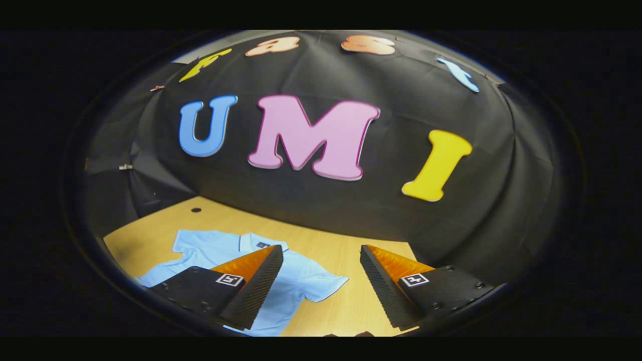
The camera's distance to the spot at pixel (360,218) comes out to 55.9 cm.
In this image, the depth of the spot at pixel (317,98) is roughly 34.1 cm.
Along the optical axis, the spot at pixel (373,226) is offset behind the spot at pixel (308,271) by 17.2 cm.
In this photo, of the spot at pixel (318,176) and the spot at pixel (226,200), the one closer to the camera is the spot at pixel (318,176).
